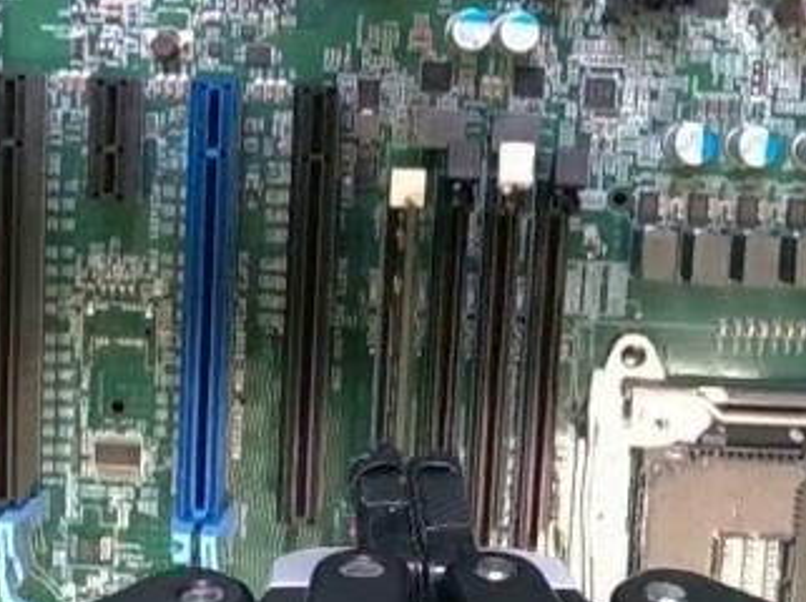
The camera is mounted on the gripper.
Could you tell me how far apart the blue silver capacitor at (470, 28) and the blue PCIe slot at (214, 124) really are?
About 5.4 cm, straight-line.
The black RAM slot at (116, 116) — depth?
Maybe 19.4 cm.
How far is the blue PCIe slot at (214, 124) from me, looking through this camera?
19.8 cm.
